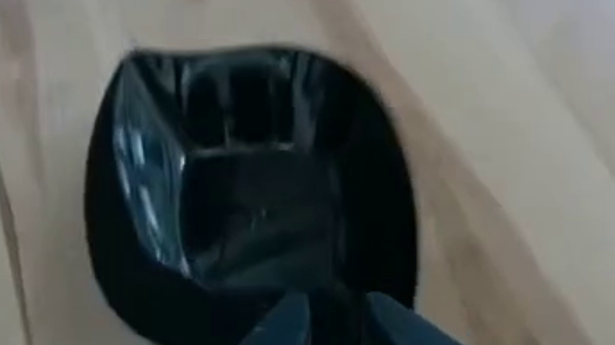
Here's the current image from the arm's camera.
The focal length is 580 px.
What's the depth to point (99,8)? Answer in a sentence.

Along the camera's viewing axis, point (99,8) is 8.4 inches out.

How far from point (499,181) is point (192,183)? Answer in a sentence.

The Euclidean distance from point (192,183) to point (499,181) measures 3.6 inches.

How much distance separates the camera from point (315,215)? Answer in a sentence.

The distance from the camera to point (315,215) is 6.3 inches.

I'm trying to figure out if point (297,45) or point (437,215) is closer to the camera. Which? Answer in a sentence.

Between point (297,45) and point (437,215), the one more in the foreground is point (437,215).

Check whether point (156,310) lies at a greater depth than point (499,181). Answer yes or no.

no

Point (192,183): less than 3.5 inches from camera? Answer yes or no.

no

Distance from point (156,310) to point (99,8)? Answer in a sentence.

Measured in 3D, the distance from point (99,8) to point (156,310) is 5.0 inches.

